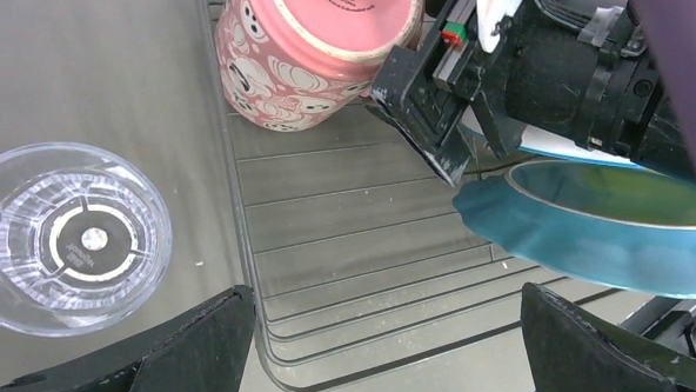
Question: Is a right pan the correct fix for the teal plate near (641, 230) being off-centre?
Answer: Yes

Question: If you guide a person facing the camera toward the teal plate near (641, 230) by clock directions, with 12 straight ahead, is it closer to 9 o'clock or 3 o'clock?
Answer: 9 o'clock

